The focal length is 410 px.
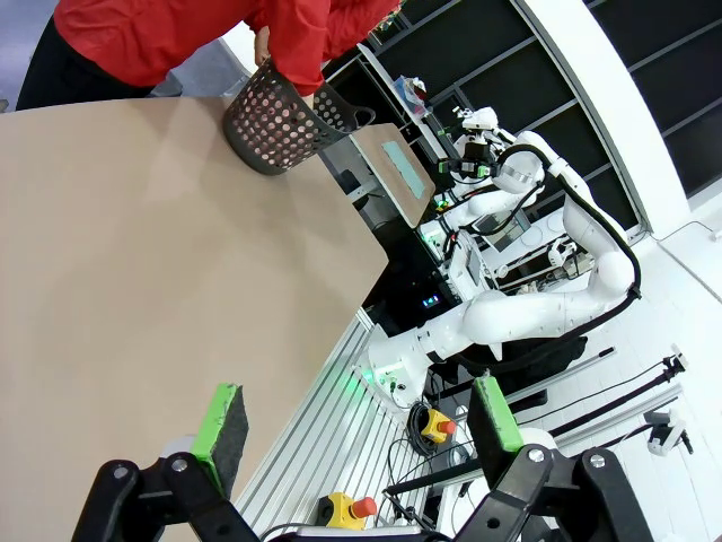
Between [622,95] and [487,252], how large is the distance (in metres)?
2.67

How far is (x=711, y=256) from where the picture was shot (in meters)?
3.05

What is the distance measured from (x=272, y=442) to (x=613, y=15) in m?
5.07

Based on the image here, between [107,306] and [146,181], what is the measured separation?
230mm

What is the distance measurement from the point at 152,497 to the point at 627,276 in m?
0.88

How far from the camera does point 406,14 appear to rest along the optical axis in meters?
4.03

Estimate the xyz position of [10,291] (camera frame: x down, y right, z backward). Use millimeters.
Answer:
(15, -365, -315)

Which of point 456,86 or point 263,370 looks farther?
point 456,86

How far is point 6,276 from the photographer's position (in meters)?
0.32

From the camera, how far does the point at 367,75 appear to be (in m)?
4.18

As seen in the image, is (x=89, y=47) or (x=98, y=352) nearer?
(x=98, y=352)

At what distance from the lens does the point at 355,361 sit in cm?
105.7

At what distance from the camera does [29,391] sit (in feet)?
0.96

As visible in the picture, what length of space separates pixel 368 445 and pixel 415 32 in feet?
14.96

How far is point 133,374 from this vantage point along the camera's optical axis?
40.9 cm

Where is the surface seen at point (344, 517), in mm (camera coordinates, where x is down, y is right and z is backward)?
(438, -29, -658)

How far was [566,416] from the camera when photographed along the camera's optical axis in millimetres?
2776

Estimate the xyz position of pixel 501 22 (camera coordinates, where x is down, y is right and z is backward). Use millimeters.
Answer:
(-2894, 1600, -3823)

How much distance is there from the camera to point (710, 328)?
8.087 ft

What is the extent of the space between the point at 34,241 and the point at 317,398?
658 mm

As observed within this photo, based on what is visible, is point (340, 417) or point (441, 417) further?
point (441, 417)

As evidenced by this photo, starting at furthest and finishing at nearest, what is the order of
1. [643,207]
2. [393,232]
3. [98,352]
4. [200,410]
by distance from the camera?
[643,207], [393,232], [200,410], [98,352]

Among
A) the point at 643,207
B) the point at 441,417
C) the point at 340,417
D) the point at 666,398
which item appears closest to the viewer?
the point at 666,398
